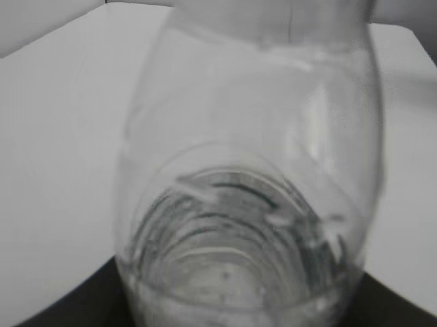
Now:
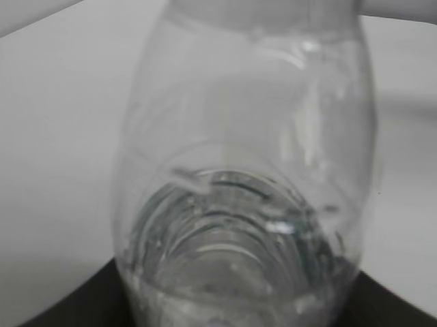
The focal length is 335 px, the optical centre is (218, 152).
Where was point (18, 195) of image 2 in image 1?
[31, 184]
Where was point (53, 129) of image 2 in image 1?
[58, 131]
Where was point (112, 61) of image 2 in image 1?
[107, 72]
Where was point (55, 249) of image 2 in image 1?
[61, 223]
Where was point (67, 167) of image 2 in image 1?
[69, 162]
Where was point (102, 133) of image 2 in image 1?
[98, 133]
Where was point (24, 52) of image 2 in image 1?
[31, 65]
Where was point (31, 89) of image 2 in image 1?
[38, 98]
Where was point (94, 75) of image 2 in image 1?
[92, 84]
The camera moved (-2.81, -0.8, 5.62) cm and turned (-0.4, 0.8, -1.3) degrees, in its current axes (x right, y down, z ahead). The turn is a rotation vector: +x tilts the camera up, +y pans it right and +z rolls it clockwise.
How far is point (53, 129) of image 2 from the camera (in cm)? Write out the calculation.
Same point in image 1: (58, 131)
Lens distortion: small
Corrected for the turn = (58, 131) rotated by (0.4, -0.8, 1.3) degrees = (53, 125)
Parallax in y = 125 - 129 = -4 px, too small to triangulate
Estimated depth ~ 29.2 cm
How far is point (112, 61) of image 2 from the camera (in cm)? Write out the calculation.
Same point in image 1: (107, 72)
Lens distortion: small
Corrected for the turn = (107, 72) rotated by (0.4, -0.8, 1.3) degrees = (103, 67)
Parallax in x = 103 - 112 = -9 px, too small to triangulate
Estimated depth ~ 39.8 cm
